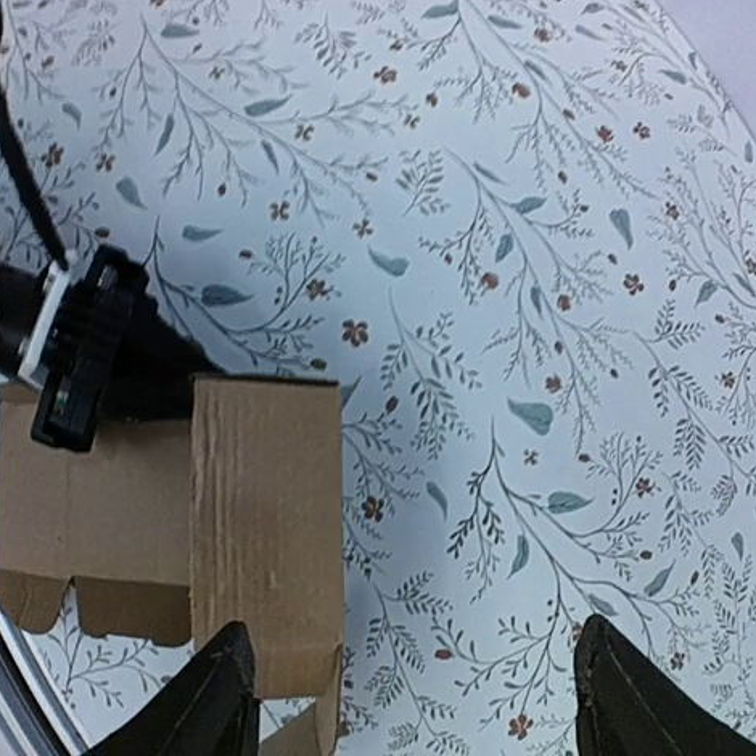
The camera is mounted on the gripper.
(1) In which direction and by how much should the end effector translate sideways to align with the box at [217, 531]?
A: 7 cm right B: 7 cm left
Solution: B
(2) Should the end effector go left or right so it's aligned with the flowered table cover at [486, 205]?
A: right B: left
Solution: A
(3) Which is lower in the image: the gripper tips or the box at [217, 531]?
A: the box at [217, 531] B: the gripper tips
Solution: B
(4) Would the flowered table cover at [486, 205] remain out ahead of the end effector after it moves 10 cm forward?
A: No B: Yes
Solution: B
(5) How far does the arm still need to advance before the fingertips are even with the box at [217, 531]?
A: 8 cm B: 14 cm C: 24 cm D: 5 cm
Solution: A
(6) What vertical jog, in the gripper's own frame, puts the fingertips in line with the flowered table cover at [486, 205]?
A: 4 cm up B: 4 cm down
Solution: A
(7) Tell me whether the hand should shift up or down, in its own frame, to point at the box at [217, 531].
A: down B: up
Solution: A
